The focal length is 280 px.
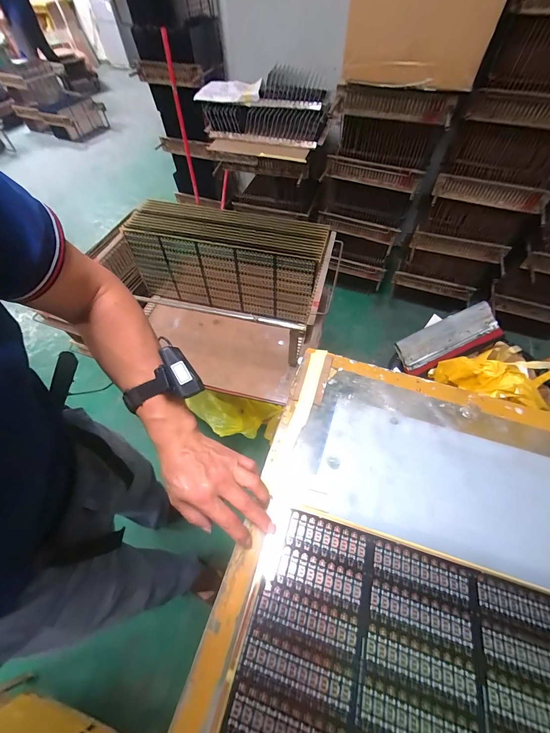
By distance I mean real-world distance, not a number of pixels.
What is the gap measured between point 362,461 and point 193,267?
2.575 ft

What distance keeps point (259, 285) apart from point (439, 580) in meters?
0.81

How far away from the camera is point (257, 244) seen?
82.5cm

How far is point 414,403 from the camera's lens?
1.526 feet

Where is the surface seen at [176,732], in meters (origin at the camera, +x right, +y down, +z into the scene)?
(-0.097, 0.358, 0.285)

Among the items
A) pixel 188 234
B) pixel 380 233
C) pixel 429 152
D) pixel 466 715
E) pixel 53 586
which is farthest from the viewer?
pixel 380 233

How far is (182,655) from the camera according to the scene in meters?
1.00

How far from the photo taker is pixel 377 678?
288 mm

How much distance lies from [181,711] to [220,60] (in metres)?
2.31

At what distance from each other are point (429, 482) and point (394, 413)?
0.356 ft

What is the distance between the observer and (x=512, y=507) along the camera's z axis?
1.273 ft

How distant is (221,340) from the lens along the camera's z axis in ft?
3.23

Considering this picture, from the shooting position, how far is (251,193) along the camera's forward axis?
1.52m

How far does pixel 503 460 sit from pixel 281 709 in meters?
0.41

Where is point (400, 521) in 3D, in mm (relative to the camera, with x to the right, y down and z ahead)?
(167, 206, 377)

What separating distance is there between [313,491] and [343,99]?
53.57 inches

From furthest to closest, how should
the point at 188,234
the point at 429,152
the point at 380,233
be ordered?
1. the point at 380,233
2. the point at 429,152
3. the point at 188,234

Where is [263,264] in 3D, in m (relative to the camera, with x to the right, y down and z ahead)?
(-0.032, -0.303, 0.841)

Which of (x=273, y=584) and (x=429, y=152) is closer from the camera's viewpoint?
(x=273, y=584)

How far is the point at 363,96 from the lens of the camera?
3.448 feet

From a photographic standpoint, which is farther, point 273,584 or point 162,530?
point 162,530

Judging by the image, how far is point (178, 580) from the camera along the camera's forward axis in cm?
86.5

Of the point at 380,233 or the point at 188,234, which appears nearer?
the point at 188,234
